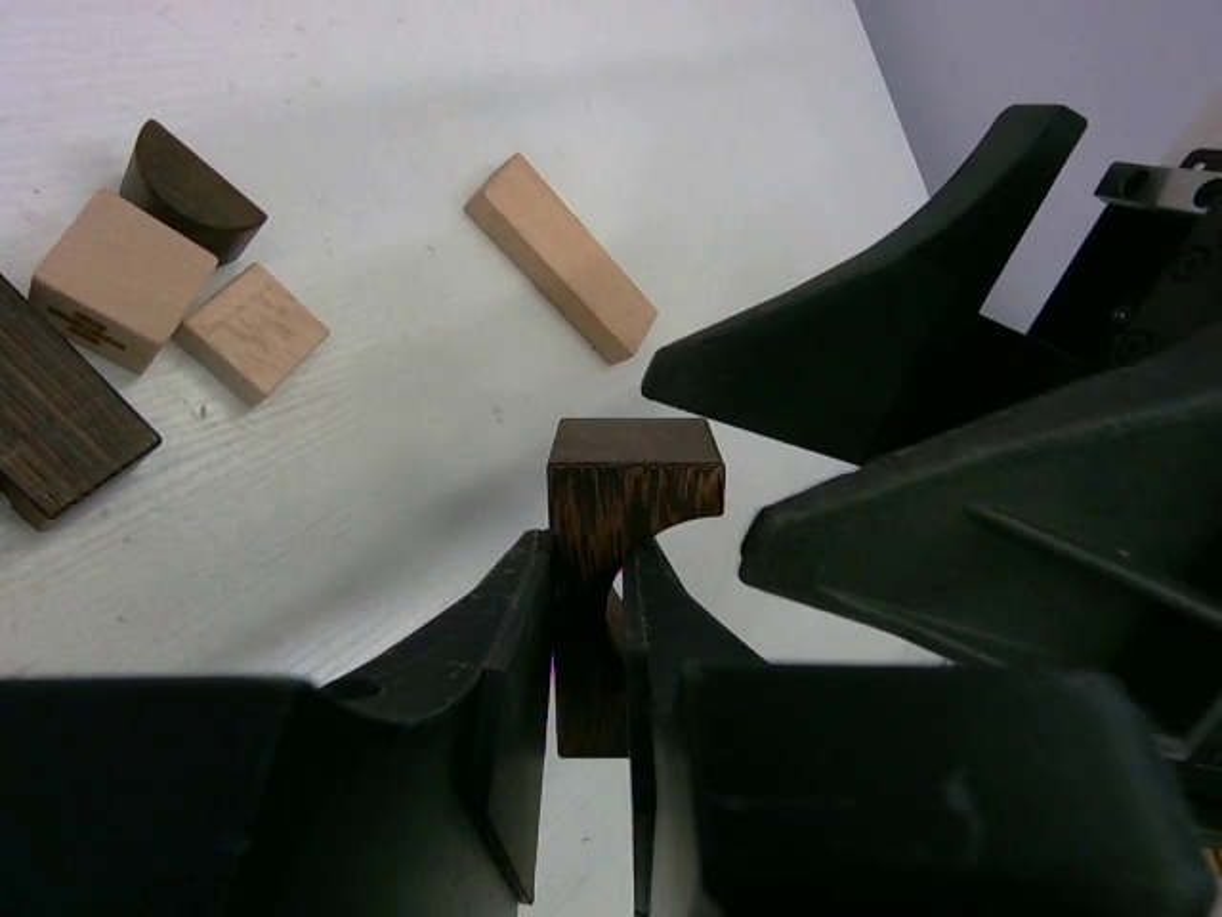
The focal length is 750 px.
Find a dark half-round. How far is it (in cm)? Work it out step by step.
Pixel: (188, 191)
Opposite edges: (164, 223), (210, 167)
Span in the image = √((210 − 164)² + (223 − 167)²) = 72 px
Physical span ≈ 2.0 cm
Depth = focal length × physical span / span in the image = 750 × 2.0 / 72 = 20.8 cm
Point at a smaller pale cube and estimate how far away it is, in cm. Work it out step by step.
Pixel: (251, 331)
Opposite edges: (212, 373), (291, 295)
Span in the image = √((291 − 212)² + (373 − 295)²) = 111 px
Physical span ≈ 3.2 cm
Depth = focal length × physical span / span in the image = 750 × 3.2 / 111 = 21.6 cm
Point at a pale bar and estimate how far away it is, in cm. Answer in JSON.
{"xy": [564, 258], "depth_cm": 31.2}
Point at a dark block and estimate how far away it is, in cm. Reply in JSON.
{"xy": [632, 478], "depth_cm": 12.6}
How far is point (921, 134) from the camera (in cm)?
61.5
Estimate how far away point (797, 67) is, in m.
0.508
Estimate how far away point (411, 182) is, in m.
0.285
